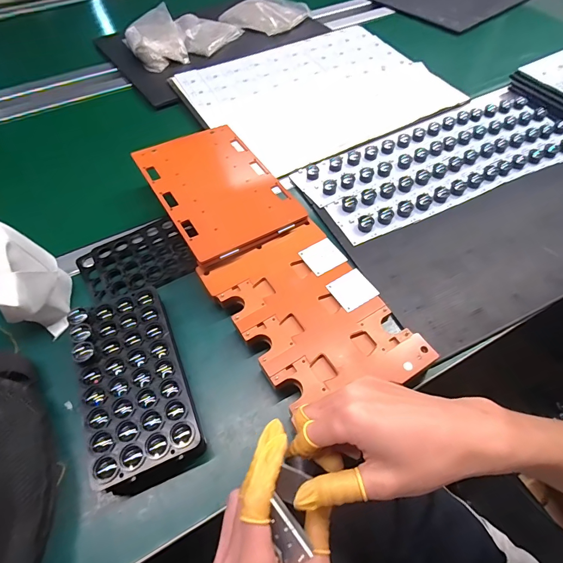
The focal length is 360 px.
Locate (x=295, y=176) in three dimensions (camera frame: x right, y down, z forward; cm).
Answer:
(2.3, -17.1, 58.8)

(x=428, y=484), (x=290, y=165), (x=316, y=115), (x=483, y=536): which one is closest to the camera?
(x=428, y=484)

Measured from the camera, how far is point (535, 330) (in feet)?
4.317

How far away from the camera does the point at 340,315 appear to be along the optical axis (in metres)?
0.417

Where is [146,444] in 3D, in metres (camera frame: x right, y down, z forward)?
(-0.126, 0.152, 0.340)

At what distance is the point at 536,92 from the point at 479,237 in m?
0.388

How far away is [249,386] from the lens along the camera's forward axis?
0.407 meters

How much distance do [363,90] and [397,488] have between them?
0.699 m

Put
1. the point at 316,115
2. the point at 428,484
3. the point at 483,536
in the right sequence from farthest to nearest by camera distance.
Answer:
the point at 316,115 > the point at 483,536 > the point at 428,484

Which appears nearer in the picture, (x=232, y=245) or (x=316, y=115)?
(x=232, y=245)

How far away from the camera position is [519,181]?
0.571 metres

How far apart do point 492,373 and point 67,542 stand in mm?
877

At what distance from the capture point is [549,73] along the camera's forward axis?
69.1 cm

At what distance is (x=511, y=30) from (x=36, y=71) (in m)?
2.086

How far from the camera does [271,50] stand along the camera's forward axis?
780 mm

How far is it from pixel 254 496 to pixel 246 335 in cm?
18.6

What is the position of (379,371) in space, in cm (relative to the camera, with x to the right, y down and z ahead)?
(10.3, 9.4, 38.0)

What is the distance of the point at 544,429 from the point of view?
0.271 metres

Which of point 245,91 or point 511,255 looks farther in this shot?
point 245,91

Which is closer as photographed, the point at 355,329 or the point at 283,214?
the point at 355,329

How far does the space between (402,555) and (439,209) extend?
0.451 meters

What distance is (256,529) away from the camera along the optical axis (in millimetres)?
231

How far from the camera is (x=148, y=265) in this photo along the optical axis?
1.606 feet
